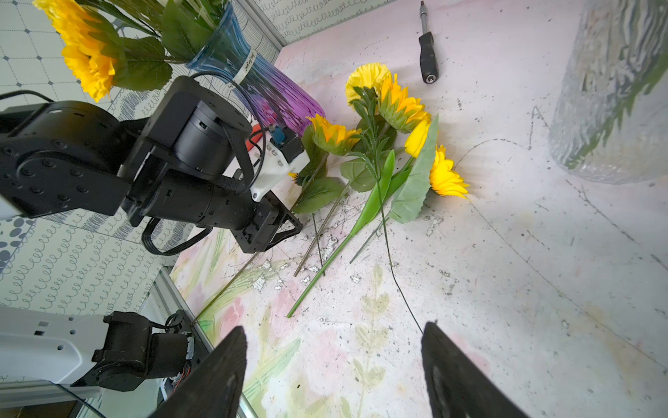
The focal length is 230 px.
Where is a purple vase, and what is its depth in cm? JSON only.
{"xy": [284, 105], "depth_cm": 38.2}
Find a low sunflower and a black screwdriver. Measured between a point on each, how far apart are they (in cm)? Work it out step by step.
Low sunflower: pixel (337, 140), depth ≈ 31.2 cm
Black screwdriver: pixel (428, 57), depth ≈ 33.6 cm
Difference across the image ≈ 17.6 cm
Depth difference = 33.6 - 31.2 = 2.4 cm
Distance = √(difference across the image² + depth difference²) = √(17.6² + 2.4²) = 17.8 cm
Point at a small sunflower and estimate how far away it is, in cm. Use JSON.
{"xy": [448, 185], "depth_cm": 23.6}
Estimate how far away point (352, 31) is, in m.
0.527
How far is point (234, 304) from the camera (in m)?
0.416
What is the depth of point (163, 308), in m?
0.560
